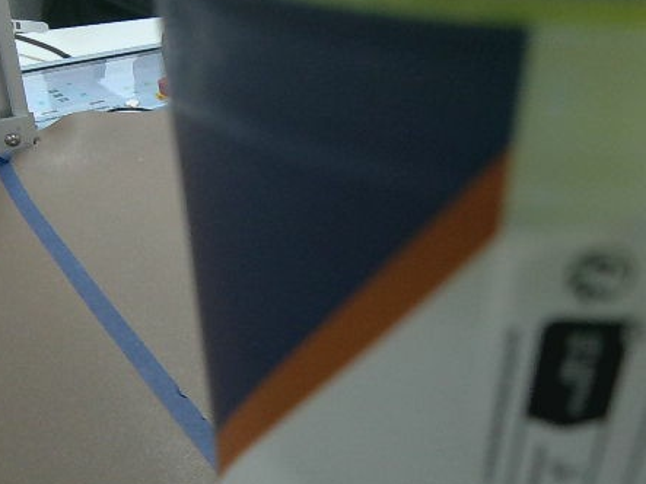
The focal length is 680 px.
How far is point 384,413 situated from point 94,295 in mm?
262

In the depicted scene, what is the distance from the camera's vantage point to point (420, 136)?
0.423ft

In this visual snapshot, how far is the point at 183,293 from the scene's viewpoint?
367mm

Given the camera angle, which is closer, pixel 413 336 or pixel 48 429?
pixel 413 336

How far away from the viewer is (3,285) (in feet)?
1.219

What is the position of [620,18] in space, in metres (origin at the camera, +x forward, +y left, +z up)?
(0.128, -0.059, 0.044)

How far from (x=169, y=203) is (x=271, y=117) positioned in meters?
0.316

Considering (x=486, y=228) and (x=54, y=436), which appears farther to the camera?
(x=54, y=436)

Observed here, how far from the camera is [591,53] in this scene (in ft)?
0.415

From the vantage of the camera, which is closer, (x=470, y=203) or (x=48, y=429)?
(x=470, y=203)

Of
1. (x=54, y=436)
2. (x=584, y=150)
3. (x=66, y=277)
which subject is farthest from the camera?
(x=66, y=277)

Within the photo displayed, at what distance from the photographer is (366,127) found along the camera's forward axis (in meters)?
0.132

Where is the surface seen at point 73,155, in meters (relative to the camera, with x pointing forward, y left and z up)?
(0.504, 0.180, 0.063)

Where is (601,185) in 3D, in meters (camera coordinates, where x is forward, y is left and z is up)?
(0.127, -0.054, 0.011)

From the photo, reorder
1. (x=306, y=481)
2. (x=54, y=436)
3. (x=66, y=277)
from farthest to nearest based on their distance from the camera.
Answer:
1. (x=66, y=277)
2. (x=54, y=436)
3. (x=306, y=481)

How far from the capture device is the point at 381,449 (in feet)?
0.462

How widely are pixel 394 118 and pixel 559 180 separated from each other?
0.111ft

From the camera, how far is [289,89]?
0.142 meters

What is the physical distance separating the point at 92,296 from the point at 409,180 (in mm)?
274

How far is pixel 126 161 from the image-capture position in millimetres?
498

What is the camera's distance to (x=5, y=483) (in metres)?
0.267

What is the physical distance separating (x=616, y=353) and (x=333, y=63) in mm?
81

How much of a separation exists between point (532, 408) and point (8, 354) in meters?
0.269
